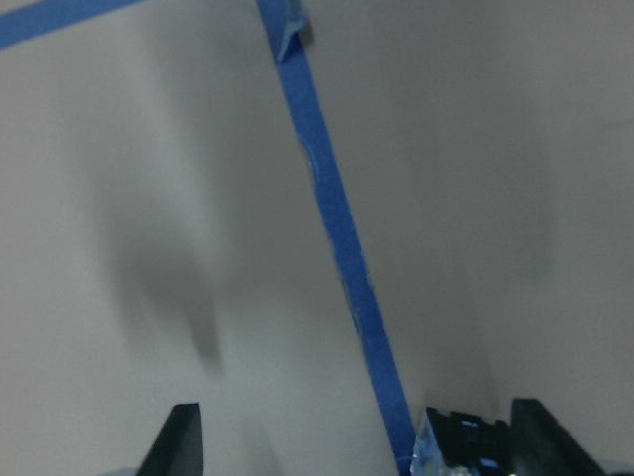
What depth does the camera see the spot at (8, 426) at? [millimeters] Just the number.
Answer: 185
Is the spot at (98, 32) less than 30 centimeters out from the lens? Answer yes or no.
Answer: yes
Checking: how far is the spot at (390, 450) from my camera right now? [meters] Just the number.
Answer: 0.186
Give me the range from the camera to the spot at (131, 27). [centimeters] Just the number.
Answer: 16.0
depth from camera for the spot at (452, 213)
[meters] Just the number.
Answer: 0.170
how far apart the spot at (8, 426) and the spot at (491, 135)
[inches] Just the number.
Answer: 7.9
